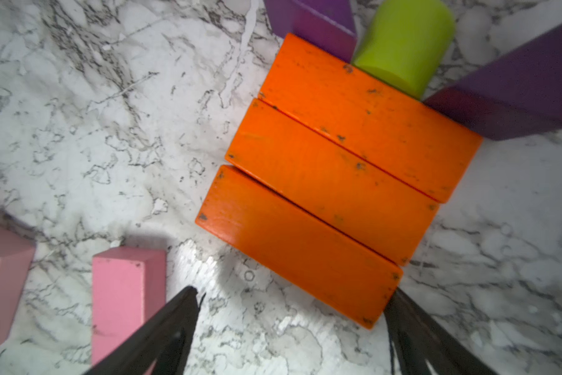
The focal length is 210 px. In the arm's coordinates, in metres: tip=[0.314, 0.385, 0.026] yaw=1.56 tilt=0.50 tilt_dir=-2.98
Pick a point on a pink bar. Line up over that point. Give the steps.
Pink bar: pixel (123, 292)
Spot straight below the gripper: (297, 292)
Offset right in the picture: about -0.082 m
Offset up in the picture: about 0.002 m
Picture right, in the arm's axes = (cos(yaw), sin(yaw)) = (cos(1.56), sin(1.56)) = (0.011, 1.000)
Picture up, in the arm's axes = (-sin(yaw), cos(yaw)) = (-1.000, 0.011)
Move = offset right * picture right + offset up * picture up = -0.082 * (0.011, 1.000) + 0.002 * (-1.000, 0.011) = (-0.003, -0.082) m
Goal = tip + move = (0.314, 0.385) + (-0.003, -0.082) = (0.311, 0.303) m
Distance to move = sqrt((-0.003)^2 + (-0.082)^2) = 0.082 m
Lined up before moving (within 0.02 m)? 0.082 >= 0.02, so no
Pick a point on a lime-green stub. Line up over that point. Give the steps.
Lime-green stub: pixel (405, 42)
Spot straight below the gripper: (297, 292)
Offset right in the picture: about 0.044 m
Offset up in the picture: about 0.101 m
Picture right, in the arm's axes = (cos(yaw), sin(yaw)) = (cos(1.56), sin(1.56)) = (0.011, 1.000)
Picture up, in the arm's axes = (-sin(yaw), cos(yaw)) = (-1.000, 0.011)
Move = offset right * picture right + offset up * picture up = 0.044 * (0.011, 1.000) + 0.101 * (-1.000, 0.011) = (-0.101, 0.045) m
Goal = tip + move = (0.314, 0.385) + (-0.101, 0.045) = (0.213, 0.430) m
Distance to move = sqrt((-0.101)^2 + 0.045^2) = 0.111 m
Lined up before moving (within 0.02 m)? 0.111 >= 0.02, so no
